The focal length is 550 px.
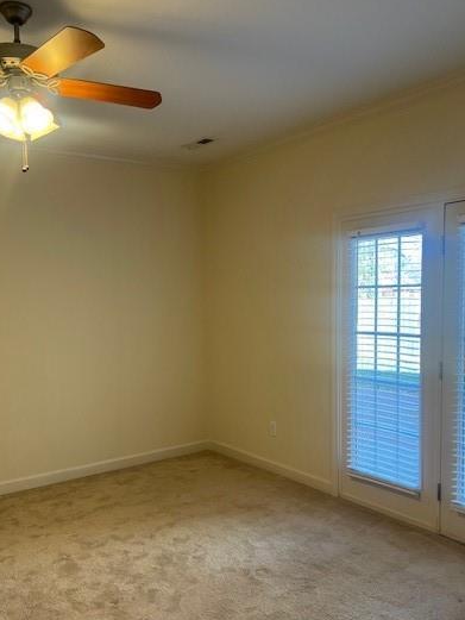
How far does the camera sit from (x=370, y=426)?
145 inches

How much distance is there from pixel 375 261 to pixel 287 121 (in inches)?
45.8

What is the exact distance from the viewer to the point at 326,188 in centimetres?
400

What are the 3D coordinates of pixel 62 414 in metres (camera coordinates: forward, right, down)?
(4.41, -1.40, 0.86)

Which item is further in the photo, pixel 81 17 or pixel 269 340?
pixel 269 340

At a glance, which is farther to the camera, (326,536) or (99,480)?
(99,480)

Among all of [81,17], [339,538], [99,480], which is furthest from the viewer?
[99,480]

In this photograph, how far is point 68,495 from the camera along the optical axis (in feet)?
13.3

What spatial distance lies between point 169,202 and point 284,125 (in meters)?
1.47

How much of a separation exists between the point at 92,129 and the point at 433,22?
7.61ft

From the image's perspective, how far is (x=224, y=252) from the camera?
16.5ft

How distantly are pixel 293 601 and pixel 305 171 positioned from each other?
9.56 ft

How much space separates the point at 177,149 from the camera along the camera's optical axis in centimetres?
451

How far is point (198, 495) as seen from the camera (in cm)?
404

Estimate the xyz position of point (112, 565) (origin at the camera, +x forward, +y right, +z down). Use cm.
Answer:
(297, -67, 143)

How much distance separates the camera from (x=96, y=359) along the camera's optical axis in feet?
15.1

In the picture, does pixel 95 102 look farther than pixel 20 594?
Yes

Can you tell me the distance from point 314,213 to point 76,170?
1.96 metres

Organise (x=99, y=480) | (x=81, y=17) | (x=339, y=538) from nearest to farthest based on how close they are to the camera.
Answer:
(x=81, y=17) < (x=339, y=538) < (x=99, y=480)

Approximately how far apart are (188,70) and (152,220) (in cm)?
208

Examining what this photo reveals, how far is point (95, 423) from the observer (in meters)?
4.60

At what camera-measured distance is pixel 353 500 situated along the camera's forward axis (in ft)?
12.5

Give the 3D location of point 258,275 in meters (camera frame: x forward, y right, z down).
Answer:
(4.65, 0.22, -0.29)
